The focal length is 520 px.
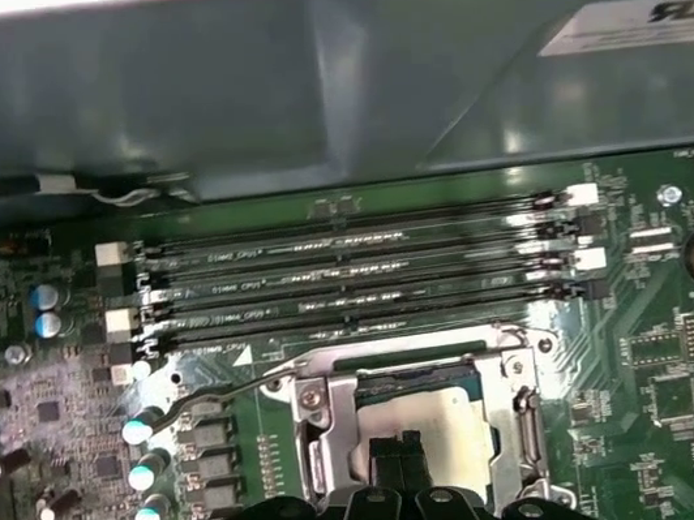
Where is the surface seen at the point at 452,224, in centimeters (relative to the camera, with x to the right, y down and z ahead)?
(3.6, -1.2, 17.4)

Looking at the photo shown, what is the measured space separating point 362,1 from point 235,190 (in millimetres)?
116

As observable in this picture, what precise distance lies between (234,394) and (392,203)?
3.26 inches

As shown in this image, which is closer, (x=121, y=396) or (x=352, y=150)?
(x=352, y=150)

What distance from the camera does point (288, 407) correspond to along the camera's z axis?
17.6 centimetres

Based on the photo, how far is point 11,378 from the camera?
17.4 centimetres

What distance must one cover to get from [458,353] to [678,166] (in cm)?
10.4

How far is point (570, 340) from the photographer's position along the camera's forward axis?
17.8 centimetres

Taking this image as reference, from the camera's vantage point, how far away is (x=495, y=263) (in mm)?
175

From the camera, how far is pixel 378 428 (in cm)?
16.8

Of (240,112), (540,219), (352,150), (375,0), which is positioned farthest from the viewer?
(540,219)

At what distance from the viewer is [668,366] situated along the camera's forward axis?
179mm

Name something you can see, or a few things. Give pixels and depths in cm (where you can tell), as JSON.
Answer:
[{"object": "cpu cover", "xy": [320, 428], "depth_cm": 17.3}, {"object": "grey case wall", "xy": [345, 95], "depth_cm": 8.8}, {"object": "thin wire locking lever", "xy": [219, 389]}]

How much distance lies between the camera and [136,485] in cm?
16.6

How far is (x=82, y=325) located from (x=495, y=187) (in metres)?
0.146

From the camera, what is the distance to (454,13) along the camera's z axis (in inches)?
2.39

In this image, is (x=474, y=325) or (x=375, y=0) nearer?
(x=375, y=0)

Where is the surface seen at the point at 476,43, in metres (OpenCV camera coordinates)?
(0.018, -0.030, 0.070)
